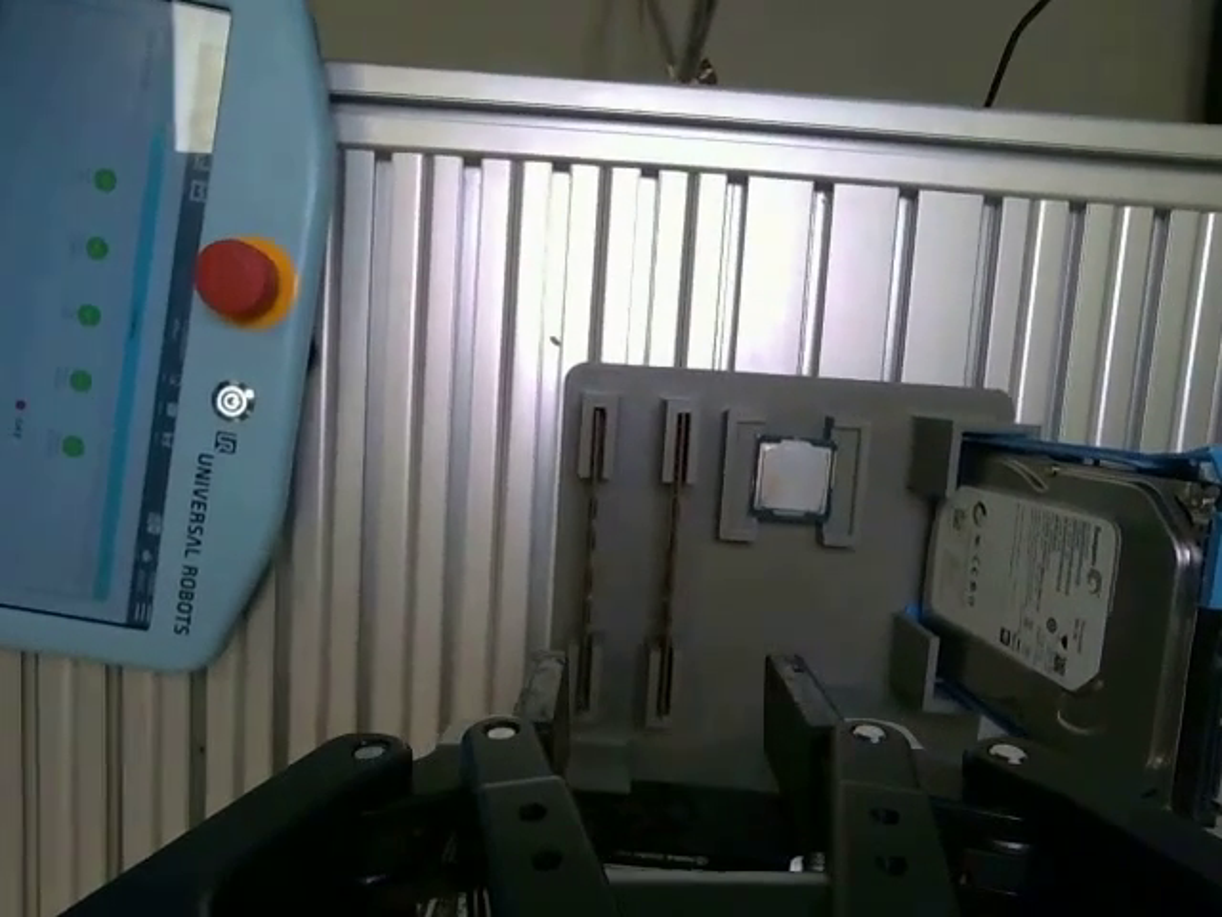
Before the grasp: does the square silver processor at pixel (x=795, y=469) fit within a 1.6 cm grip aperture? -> No
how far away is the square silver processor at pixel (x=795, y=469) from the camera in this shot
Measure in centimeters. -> 33.4
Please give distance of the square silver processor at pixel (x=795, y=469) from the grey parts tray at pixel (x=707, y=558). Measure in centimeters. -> 5.7
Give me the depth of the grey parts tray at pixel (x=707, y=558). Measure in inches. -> 13.7
